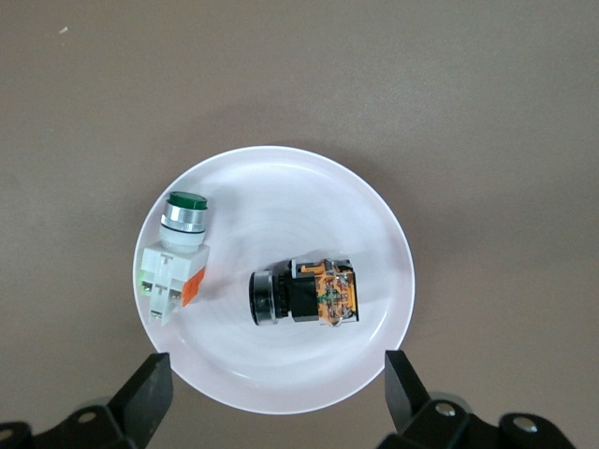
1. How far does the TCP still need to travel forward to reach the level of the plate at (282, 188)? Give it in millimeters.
81
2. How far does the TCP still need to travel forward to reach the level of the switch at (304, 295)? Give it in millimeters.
61
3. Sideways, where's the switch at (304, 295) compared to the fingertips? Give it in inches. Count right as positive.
+0.5
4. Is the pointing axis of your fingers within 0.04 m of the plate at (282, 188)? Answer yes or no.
No
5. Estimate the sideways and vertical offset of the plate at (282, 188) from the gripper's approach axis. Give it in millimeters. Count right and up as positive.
(-1, +75)
